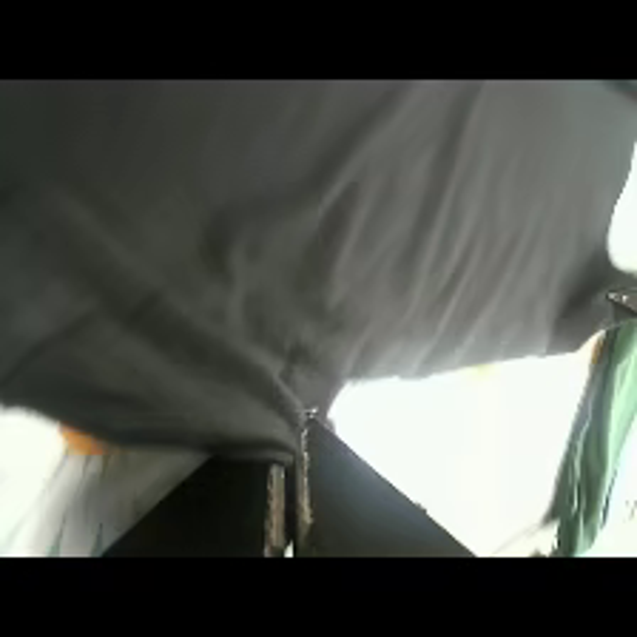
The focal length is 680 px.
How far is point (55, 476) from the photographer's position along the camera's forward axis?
0.204 meters

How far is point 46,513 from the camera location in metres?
0.206

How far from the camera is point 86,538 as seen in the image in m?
0.220

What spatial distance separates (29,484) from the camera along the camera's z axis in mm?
198

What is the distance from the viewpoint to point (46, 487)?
203mm
